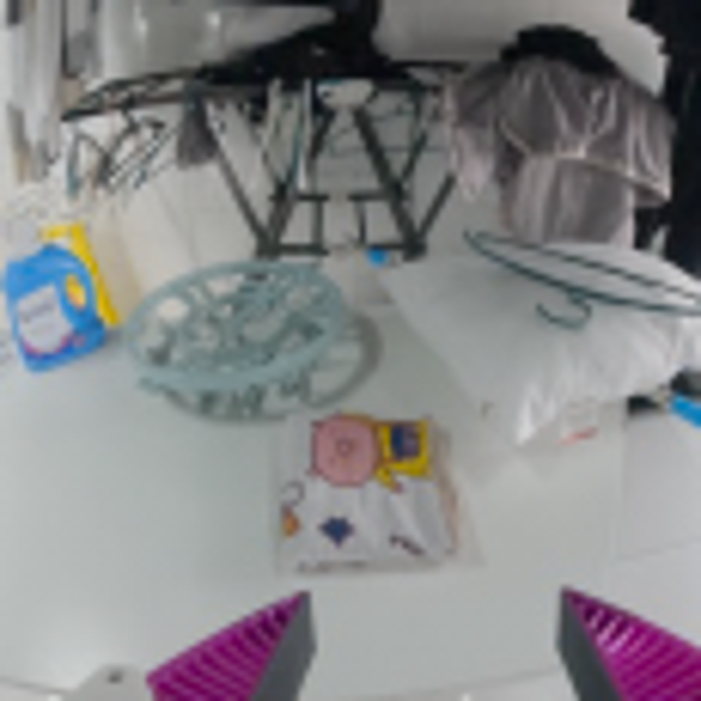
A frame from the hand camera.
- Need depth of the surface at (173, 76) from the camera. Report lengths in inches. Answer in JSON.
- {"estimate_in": 53.7}
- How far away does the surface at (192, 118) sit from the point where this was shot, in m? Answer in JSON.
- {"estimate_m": 1.346}
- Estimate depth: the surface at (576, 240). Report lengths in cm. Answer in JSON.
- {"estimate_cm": 124.5}
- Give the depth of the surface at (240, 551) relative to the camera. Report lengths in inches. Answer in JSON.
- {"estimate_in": 19.8}
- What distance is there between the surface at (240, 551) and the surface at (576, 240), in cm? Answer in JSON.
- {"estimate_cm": 111.4}
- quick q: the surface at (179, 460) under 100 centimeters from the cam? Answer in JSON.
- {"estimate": true}
